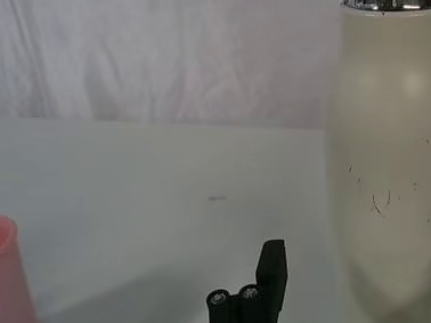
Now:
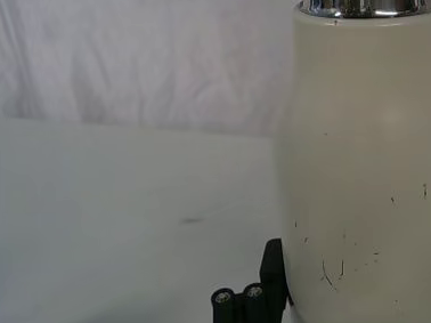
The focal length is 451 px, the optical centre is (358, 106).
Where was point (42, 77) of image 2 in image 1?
[56, 79]
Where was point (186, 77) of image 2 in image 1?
[195, 75]
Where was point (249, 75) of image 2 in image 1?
[255, 72]
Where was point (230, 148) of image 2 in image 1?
[243, 138]
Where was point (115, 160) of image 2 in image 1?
[138, 151]
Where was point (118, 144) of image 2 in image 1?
[137, 137]
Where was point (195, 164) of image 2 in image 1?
[213, 152]
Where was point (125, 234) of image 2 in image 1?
[161, 211]
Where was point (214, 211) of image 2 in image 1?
[237, 190]
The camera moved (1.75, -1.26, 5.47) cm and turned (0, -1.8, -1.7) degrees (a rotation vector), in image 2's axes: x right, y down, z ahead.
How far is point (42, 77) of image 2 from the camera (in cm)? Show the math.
In image 1: (56, 79)
Lens distortion: small
Without the rotation = (56, 79) rotated by (0, 1.8, 1.7) degrees = (77, 71)
Disparity in x = 77 − 42 = 35 px
Pixels from centre = 77 − 358 = -281 px
Depth = (focal length × move right − pixels from centre × move ahead) / disparity = (451 × 1.75 − (-281) × 5.47) / 35 = (789.25 − (-1537.07)) / 35 = 2326.32 / 35 = 66.5 cm
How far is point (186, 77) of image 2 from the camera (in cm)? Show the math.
In image 1: (195, 75)
Lens distortion: small
Without the rotation = (195, 75) rotated by (0, 1.8, 1.7) degrees = (212, 71)
Disparity in x = 212 − 186 = 26 px
Pixels from centre = 212 − 358 = -146 px
Depth = (focal length × move right − pixels from centre × move ahead) / disparity = (451 × 1.75 − (-146) × 5.47) / 26 = (789.25 − (-798.62)) / 26 = 1587.87 / 26 = 61.1 cm
